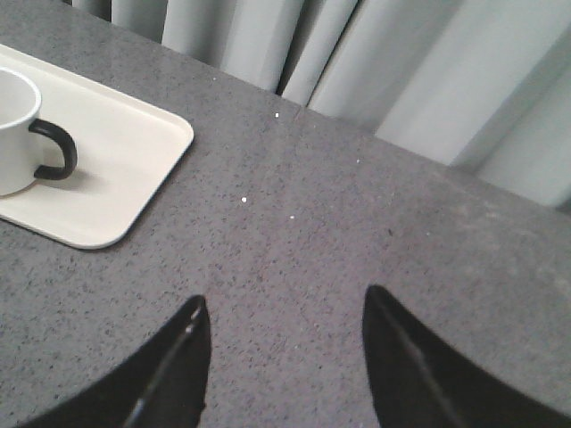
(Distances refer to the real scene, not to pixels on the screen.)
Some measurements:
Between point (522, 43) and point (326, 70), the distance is 0.240 metres.
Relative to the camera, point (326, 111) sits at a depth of 0.655 metres.
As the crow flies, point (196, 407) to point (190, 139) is 0.443 metres.
